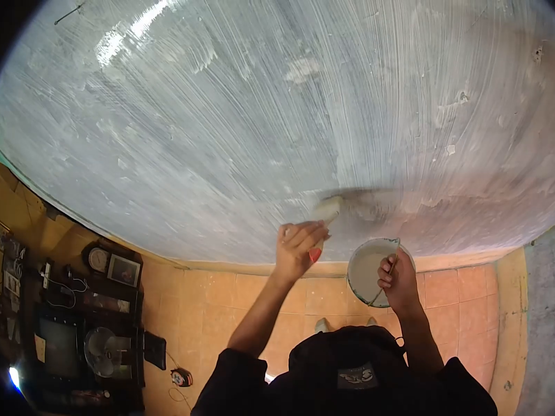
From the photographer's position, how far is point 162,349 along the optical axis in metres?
1.474

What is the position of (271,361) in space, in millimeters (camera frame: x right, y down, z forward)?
(-69, 1148, 1297)

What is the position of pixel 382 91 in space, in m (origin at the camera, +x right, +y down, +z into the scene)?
(0.140, -0.164, 0.236)

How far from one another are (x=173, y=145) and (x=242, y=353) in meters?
0.452

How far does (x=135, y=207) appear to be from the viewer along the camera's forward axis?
0.696 m

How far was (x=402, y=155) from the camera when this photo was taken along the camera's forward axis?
34.2 centimetres

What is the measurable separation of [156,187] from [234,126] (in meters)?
0.346

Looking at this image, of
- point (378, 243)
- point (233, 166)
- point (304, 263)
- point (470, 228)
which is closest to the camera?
point (304, 263)

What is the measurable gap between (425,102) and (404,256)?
27.8 centimetres

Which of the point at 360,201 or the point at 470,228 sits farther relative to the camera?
the point at 470,228

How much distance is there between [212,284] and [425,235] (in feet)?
5.404

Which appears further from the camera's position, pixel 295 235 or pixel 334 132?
pixel 295 235

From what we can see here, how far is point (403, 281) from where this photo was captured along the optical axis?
31.7 centimetres

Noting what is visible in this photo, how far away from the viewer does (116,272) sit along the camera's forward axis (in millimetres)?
1757

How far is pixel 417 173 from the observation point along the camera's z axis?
0.377 meters

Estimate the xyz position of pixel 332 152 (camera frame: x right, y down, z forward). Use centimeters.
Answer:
(9.8, -10.2, 36.7)

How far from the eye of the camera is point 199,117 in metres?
0.316

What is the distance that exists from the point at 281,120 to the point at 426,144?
10.14 inches

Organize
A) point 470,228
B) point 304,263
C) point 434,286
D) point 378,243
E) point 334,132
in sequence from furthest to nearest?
point 434,286 → point 470,228 → point 378,243 → point 304,263 → point 334,132

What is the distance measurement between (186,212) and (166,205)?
0.250 ft

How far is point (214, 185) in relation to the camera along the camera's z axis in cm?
50.5

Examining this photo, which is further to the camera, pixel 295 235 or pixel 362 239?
pixel 362 239

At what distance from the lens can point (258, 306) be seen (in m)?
0.417
